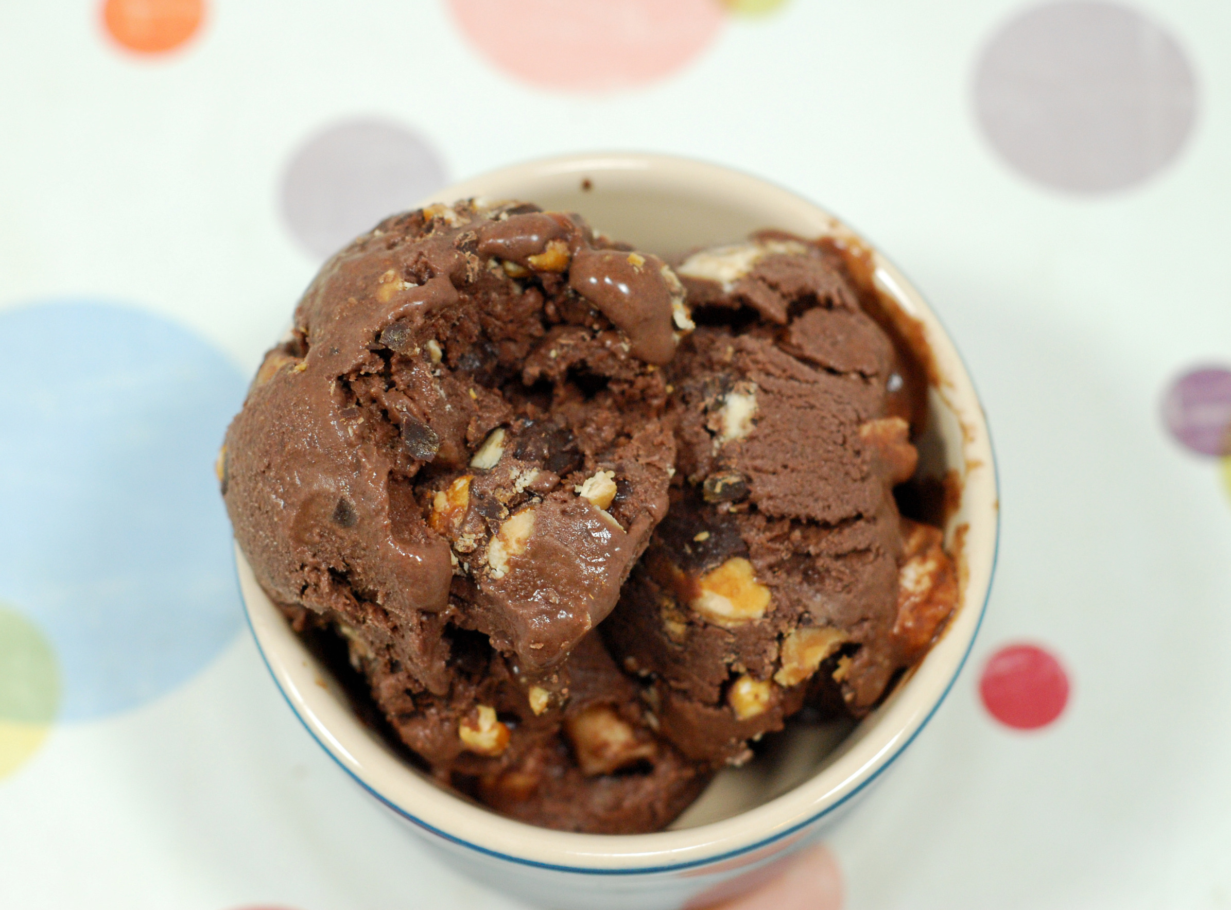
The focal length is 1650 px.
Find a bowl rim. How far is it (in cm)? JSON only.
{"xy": [728, 829], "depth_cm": 19.4}
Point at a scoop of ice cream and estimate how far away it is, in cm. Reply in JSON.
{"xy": [777, 510], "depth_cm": 20.5}
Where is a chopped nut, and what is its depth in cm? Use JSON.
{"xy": [923, 588], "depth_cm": 21.0}
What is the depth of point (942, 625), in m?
0.21
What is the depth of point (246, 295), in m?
0.27
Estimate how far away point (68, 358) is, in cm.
26.6
